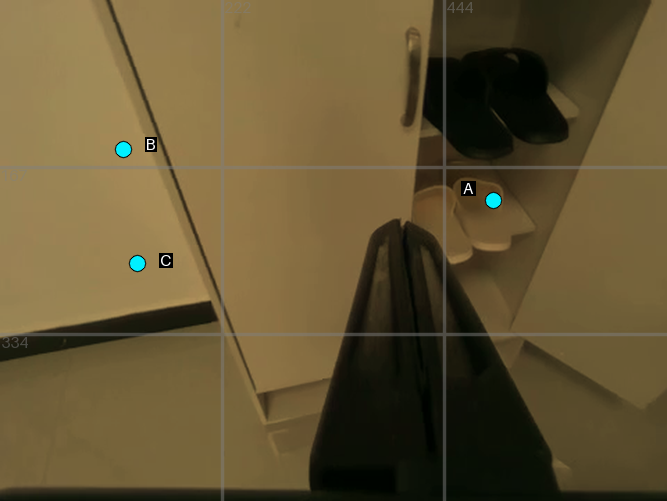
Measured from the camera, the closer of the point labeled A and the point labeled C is the point labeled A.
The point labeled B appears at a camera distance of 72.0 cm.
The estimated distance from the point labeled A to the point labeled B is 58.5 cm.
